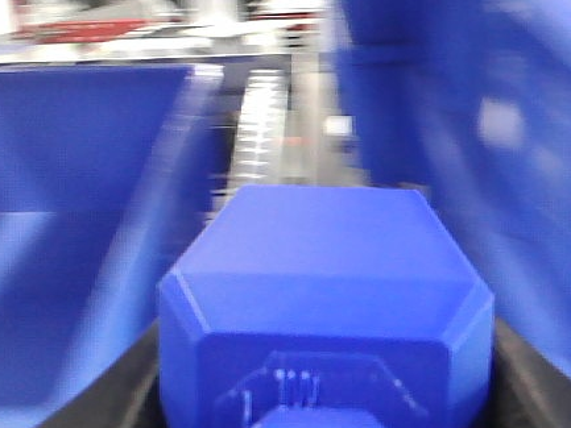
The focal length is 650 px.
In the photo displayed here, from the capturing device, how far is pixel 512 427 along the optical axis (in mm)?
83

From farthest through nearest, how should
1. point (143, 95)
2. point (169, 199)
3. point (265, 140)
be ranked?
point (265, 140), point (143, 95), point (169, 199)

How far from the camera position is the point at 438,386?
8.1cm

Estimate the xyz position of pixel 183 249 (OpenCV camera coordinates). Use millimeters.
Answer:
(-74, 26, 486)

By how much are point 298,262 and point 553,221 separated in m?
0.268

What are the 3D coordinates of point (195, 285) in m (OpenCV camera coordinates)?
(-0.012, 0.010, 0.089)

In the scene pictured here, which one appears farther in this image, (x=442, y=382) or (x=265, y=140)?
(x=265, y=140)

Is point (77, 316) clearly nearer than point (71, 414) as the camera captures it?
No

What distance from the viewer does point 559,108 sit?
0.298m

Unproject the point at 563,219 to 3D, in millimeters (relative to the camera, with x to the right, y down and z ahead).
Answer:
(135, 3, 311)

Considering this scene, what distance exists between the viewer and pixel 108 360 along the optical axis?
31.4 cm

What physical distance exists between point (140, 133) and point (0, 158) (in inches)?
6.07

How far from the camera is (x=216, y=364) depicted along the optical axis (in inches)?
3.17

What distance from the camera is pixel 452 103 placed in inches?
22.31

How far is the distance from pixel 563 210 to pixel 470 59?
0.713ft

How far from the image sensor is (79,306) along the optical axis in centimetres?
61.4

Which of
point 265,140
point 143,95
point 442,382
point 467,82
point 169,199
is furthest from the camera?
point 265,140

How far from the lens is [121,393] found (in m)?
0.089

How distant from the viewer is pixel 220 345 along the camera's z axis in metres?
0.080

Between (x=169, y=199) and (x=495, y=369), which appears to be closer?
(x=495, y=369)

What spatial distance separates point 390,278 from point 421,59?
628mm

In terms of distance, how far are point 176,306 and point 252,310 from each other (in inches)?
0.41

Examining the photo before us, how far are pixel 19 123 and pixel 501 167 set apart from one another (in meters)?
0.507
